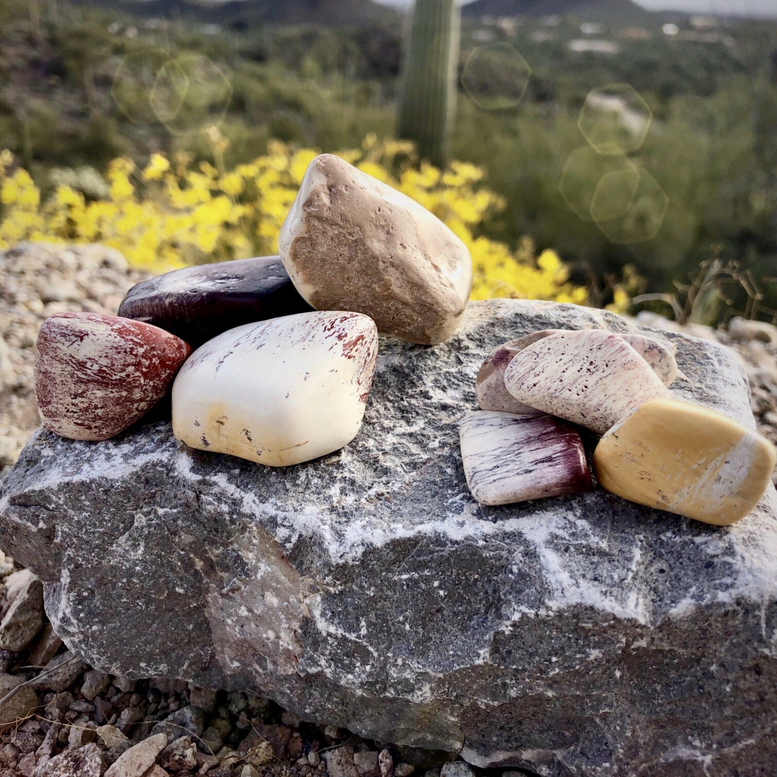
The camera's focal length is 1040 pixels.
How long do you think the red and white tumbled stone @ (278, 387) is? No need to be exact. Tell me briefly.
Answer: Roughly 52 mm at its longest.
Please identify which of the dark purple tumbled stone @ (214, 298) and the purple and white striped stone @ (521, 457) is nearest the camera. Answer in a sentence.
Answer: The purple and white striped stone is closest.
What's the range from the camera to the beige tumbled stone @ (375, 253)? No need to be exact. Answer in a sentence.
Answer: The camera is 271 mm from the beige tumbled stone @ (375, 253).
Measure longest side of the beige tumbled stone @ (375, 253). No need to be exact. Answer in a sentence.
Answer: It's about 53 mm long.
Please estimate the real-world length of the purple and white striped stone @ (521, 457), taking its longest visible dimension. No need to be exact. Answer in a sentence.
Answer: My estimate is 30 mm.
